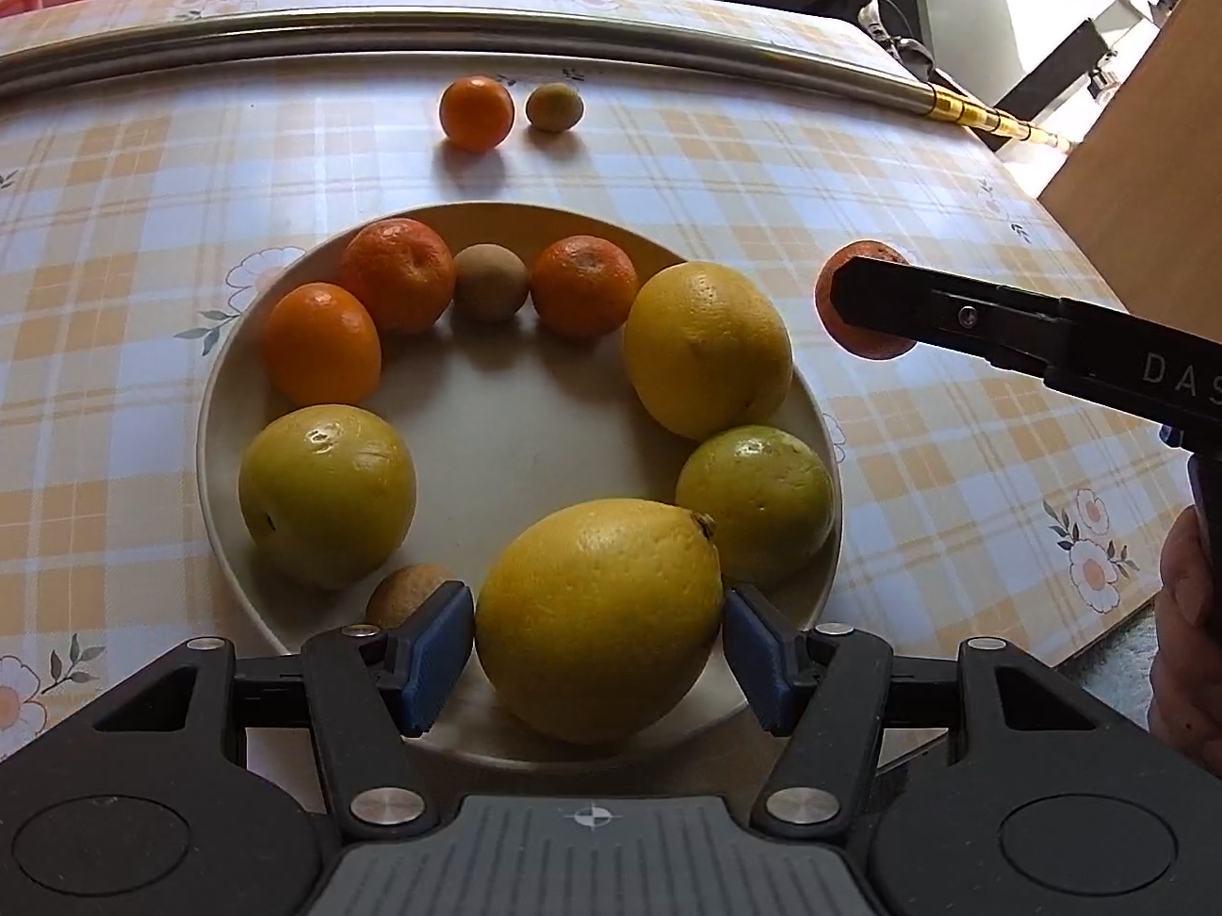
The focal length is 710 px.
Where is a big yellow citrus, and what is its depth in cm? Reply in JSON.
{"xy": [708, 349], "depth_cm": 20.7}
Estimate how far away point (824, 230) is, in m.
0.353
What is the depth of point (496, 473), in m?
0.218
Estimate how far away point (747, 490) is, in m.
0.191
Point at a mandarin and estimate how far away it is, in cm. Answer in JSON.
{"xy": [862, 340], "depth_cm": 18.0}
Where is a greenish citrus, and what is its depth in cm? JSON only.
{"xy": [755, 504], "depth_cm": 19.0}
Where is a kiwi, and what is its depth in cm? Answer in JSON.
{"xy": [491, 283], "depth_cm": 23.6}
